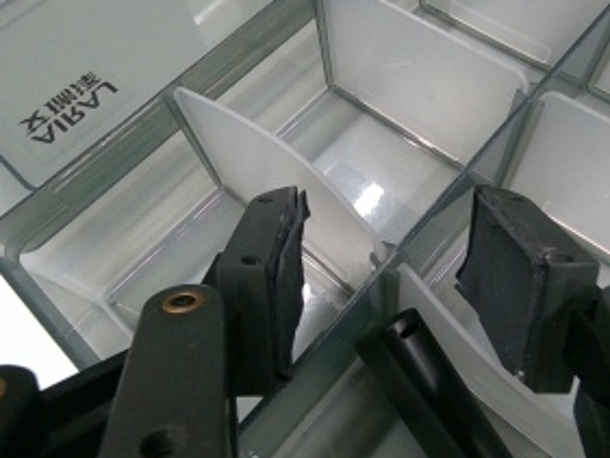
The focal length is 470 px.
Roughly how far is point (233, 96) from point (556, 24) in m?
0.104

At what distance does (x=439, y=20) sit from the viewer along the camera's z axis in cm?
16.2

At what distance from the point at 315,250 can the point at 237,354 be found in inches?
2.31

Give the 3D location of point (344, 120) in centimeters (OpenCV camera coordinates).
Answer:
(1.3, -3.4, 14.9)

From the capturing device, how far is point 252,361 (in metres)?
0.070

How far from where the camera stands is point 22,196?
0.158m

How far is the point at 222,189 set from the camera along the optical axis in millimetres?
143

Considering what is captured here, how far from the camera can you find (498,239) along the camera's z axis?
7.5cm

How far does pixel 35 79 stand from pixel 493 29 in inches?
6.44

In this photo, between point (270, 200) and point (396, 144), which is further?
point (396, 144)

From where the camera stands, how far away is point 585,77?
0.414 feet

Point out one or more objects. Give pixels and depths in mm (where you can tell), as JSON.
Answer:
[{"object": "lid", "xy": [33, 68], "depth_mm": 184}, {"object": "white divider", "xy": [257, 170]}]

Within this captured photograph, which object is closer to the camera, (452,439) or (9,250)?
(452,439)

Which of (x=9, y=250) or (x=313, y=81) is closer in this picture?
(x=9, y=250)

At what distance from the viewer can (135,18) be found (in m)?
0.188

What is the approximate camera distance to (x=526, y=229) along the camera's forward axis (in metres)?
0.070

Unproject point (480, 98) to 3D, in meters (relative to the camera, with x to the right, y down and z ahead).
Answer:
(0.042, -0.031, 0.108)
